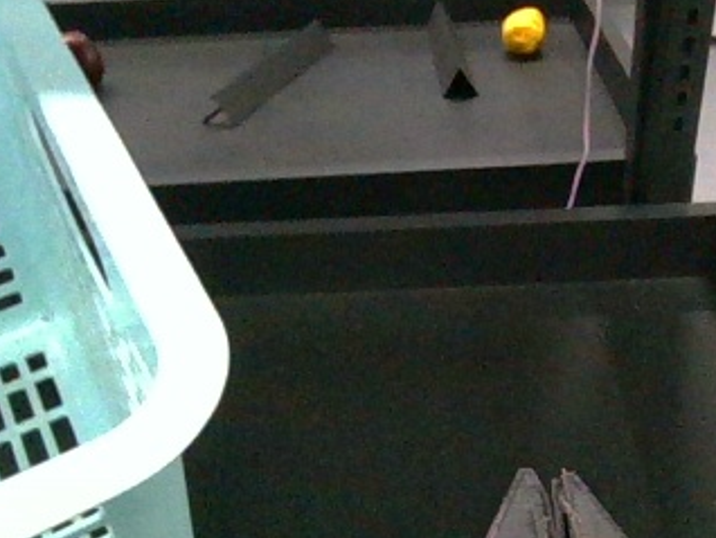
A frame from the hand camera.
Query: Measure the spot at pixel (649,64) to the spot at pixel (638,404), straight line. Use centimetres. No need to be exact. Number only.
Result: 31
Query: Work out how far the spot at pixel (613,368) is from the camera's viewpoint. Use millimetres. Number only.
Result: 742
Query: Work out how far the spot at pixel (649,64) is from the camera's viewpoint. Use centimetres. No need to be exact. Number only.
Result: 79
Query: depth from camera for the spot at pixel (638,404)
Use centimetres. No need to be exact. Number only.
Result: 70
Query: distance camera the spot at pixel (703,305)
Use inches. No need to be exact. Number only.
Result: 32
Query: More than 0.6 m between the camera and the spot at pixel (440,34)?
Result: Yes
